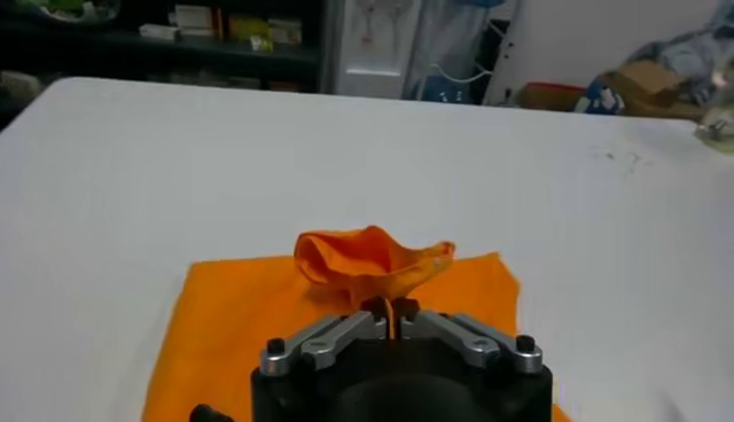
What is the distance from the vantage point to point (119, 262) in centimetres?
33.6

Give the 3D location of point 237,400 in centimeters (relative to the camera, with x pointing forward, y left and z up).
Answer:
(27.1, 9.3, -13.2)

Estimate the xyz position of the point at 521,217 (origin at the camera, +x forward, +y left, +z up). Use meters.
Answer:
(0.468, -0.191, 0.000)

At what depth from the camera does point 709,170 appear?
2.117 ft

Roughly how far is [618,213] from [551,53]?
6.092ft

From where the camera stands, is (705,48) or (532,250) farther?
(705,48)

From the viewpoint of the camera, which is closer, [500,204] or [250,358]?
[250,358]

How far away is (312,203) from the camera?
1.414ft

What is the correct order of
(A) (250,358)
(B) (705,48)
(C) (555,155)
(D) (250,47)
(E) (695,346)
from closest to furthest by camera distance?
1. (A) (250,358)
2. (E) (695,346)
3. (C) (555,155)
4. (D) (250,47)
5. (B) (705,48)

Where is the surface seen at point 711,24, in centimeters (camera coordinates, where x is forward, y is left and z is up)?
(203.6, -186.0, 103.8)

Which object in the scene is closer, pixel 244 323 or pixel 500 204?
pixel 244 323

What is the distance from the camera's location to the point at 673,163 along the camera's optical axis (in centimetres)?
64.7

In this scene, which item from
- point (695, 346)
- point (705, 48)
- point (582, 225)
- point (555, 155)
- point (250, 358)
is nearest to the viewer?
point (250, 358)

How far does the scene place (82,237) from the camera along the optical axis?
13.75 inches

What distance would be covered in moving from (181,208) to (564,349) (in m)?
0.397

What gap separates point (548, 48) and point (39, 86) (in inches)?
94.10

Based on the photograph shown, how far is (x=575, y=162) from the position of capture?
0.595 meters

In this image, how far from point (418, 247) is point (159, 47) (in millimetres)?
1544

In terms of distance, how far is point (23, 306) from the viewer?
0.963ft

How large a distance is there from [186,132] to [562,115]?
660 millimetres

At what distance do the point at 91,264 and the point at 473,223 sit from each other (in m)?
0.388

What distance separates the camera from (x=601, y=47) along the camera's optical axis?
6.671 feet

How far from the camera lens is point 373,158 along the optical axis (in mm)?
516
